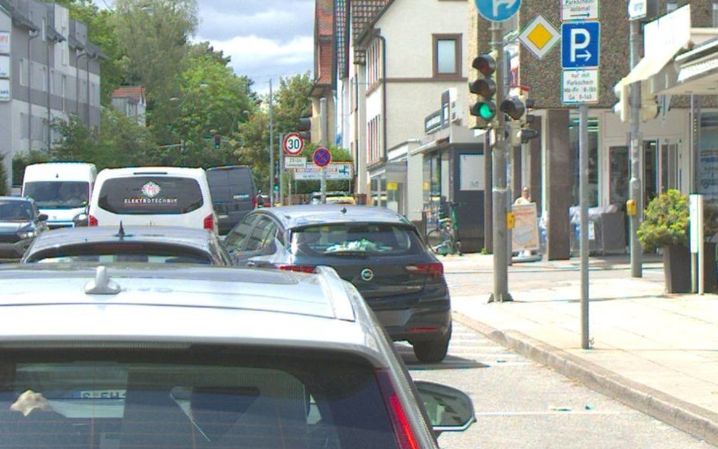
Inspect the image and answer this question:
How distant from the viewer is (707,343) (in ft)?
86.2

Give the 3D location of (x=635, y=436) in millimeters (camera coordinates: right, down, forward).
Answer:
(1873, 1428, 18871)

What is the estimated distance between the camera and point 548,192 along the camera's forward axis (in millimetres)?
57198

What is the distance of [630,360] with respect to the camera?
24370 mm

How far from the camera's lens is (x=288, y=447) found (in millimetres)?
6722

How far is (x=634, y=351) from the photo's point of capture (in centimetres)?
2557

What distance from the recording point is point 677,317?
30.4 meters

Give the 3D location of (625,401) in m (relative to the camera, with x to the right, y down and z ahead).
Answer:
(2.07, 1.37, 21.73)

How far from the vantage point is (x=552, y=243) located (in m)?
53.2

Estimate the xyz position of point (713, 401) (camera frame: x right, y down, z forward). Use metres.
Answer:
(2.54, 1.26, 20.02)

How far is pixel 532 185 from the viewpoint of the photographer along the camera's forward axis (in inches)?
2467

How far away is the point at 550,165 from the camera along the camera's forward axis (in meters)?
59.5
